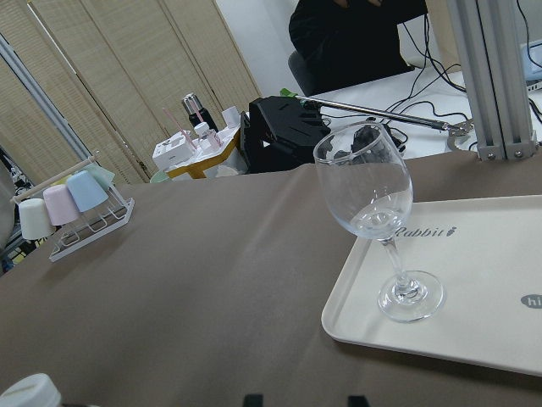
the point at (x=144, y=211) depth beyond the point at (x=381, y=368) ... 64 centimeters
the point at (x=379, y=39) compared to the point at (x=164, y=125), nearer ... the point at (x=379, y=39)
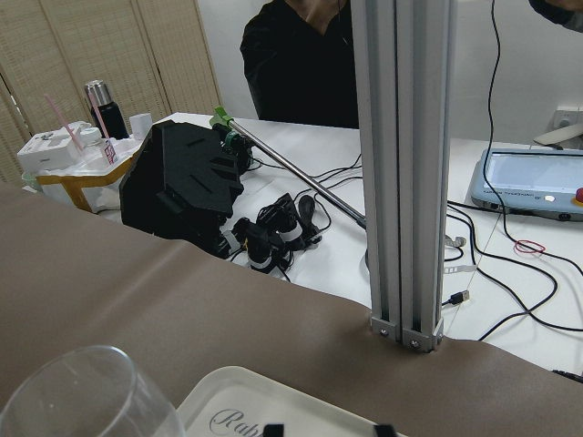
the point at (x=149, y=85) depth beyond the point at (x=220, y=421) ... 173 centimeters
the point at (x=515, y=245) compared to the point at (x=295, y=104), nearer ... the point at (x=515, y=245)
